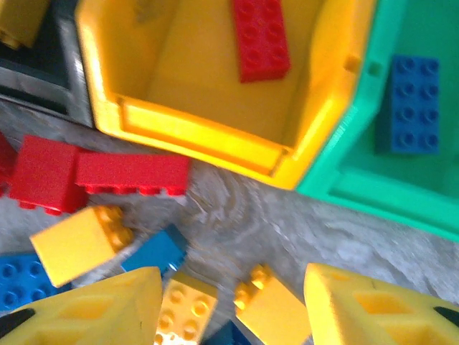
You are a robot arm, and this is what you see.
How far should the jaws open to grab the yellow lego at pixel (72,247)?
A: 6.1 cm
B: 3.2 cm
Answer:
B
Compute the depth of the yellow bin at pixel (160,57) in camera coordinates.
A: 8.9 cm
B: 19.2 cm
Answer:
B
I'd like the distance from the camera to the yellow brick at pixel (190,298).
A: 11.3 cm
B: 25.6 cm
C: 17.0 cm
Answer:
C
